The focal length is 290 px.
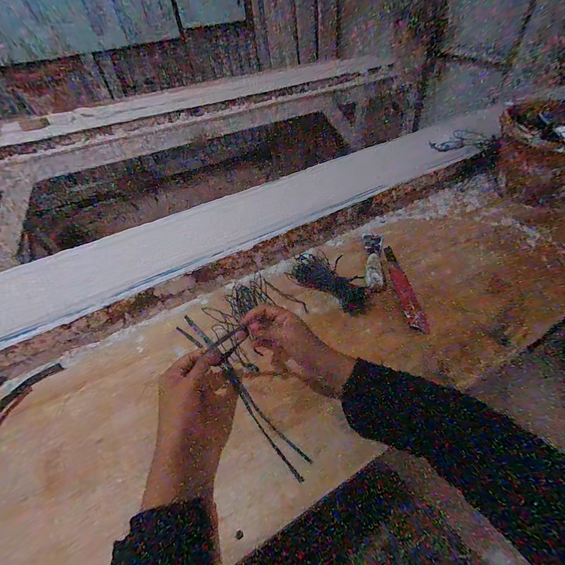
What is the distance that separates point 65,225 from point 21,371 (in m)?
0.946

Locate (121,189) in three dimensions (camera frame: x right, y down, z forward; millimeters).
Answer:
(-668, -388, 1199)

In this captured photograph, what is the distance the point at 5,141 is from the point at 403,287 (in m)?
1.396

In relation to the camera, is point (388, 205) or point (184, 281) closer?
point (184, 281)

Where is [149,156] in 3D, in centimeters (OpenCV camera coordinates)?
(-53.1, -50.3, 115.6)

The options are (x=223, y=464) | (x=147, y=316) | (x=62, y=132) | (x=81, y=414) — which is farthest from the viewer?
(x=62, y=132)

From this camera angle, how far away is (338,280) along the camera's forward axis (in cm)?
52.3

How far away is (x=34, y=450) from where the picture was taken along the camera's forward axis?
368 mm

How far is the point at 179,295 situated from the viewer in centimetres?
53.4

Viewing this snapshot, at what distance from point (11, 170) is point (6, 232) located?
0.238m

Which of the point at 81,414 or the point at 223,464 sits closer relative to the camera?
the point at 223,464

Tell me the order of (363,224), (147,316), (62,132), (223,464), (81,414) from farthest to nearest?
1. (62,132)
2. (363,224)
3. (147,316)
4. (81,414)
5. (223,464)

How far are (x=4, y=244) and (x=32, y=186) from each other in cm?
25.7

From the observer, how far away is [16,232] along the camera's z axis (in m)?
1.109

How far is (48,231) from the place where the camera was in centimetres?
115.2

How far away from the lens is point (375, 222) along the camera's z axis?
67.4 cm

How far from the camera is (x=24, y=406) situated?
0.405 m

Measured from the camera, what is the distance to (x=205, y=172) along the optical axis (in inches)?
46.53

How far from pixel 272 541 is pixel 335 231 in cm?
53.2

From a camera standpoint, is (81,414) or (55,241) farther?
(55,241)

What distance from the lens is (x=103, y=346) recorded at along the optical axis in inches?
18.83

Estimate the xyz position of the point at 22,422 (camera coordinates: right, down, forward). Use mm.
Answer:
(-352, 190, 391)

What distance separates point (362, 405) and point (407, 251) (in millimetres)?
368
